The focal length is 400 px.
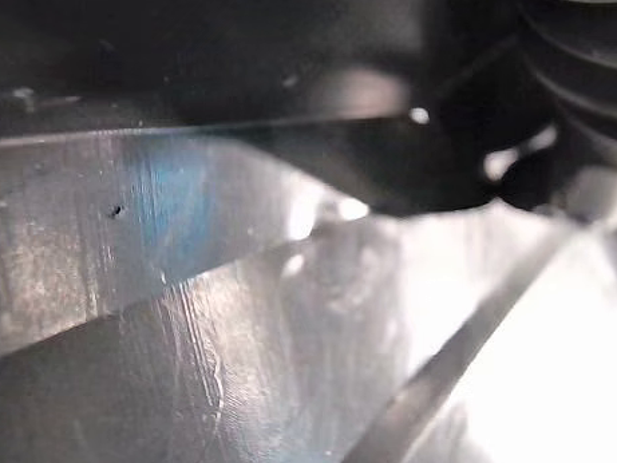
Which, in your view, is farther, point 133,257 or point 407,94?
point 407,94

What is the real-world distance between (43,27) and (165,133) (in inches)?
1.79

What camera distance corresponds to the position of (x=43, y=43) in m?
0.096

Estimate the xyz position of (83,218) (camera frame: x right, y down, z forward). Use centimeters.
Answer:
(-4.2, -0.2, 7.8)

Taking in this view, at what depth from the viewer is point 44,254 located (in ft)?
0.271

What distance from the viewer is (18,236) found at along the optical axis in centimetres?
8.7

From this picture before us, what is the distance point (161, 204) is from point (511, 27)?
7.8cm

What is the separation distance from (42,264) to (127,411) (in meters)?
0.035

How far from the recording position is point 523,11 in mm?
65

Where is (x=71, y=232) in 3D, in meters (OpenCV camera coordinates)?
(-0.046, 0.000, 0.082)

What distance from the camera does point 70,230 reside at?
0.083 m

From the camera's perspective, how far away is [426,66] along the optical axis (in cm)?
8.8

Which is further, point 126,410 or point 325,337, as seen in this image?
point 325,337

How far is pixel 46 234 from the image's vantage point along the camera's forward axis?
0.278ft

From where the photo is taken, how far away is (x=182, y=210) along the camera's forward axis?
0.078 meters

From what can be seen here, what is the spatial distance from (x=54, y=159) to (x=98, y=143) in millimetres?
17

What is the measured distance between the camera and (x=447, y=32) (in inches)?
2.95

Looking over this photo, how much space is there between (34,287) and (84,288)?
0.011 m

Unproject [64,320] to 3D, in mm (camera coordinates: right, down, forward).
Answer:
(-43, 16, 76)

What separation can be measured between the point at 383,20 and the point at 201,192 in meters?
0.053

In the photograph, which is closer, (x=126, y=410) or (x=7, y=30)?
(x=126, y=410)
